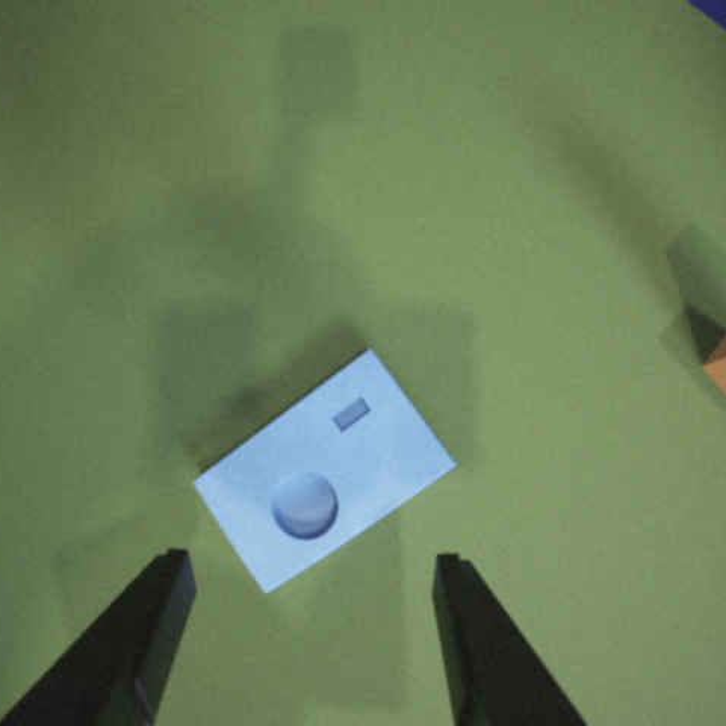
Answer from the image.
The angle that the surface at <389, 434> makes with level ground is 0 degrees.
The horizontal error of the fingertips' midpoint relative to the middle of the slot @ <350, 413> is 4.4 cm.
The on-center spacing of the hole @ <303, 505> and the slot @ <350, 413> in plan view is 3.7 cm.
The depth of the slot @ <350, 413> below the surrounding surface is 0.5 cm.
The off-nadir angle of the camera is 13 degrees.
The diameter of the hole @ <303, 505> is 2.5 cm.
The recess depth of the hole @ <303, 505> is 0.9 cm.
